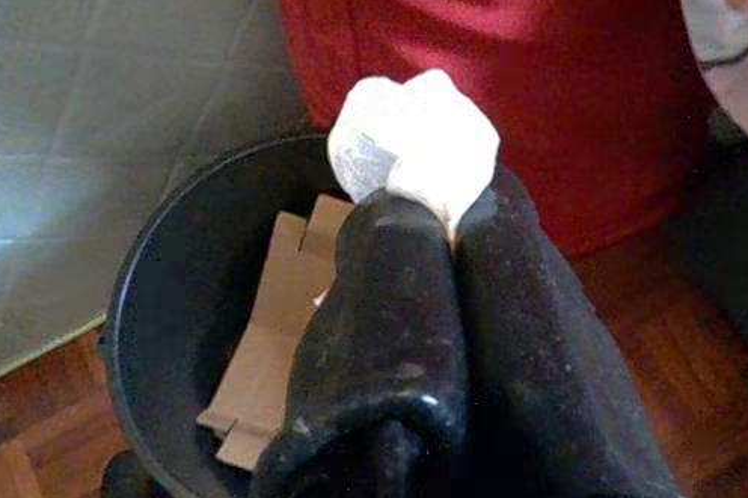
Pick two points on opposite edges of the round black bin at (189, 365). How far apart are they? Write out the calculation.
True size ≈ 24.8 cm
Edge pixels: (156, 485), (251, 144)
Size in pixels = sqrt((251 - 156)^2 + (485 - 144)^2) = 354 px
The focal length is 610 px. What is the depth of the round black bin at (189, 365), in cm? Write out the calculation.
Distance from the camera = focal length * true size / size in pixels = 610 * 24.8 / 354 = 42.7 cm
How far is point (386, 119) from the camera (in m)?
0.09
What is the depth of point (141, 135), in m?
0.49
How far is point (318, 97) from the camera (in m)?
0.43
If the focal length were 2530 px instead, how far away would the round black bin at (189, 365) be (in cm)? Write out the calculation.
Distance from the camera = focal length * true size / size in pixels = 2530 * 24.8 / 354 = 177.2 cm
